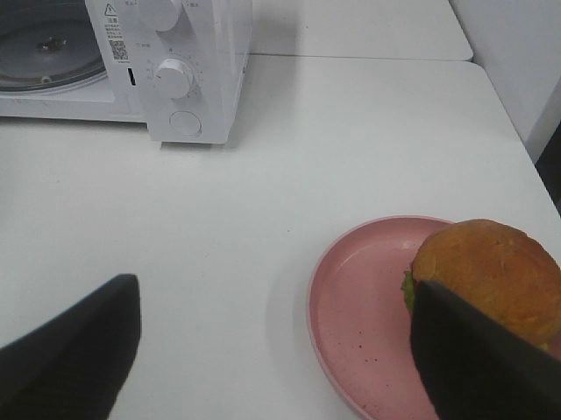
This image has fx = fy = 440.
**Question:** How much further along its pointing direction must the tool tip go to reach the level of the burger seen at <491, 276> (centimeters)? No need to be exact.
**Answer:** 15 cm.

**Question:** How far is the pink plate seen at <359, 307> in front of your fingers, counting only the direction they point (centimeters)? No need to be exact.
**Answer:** About 22 cm.

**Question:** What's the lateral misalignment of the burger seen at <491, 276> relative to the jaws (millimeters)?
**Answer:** About 143 mm to the right.

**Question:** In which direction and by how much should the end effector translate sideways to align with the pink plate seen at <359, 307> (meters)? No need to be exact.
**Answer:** From here, 0.07 m to the right.

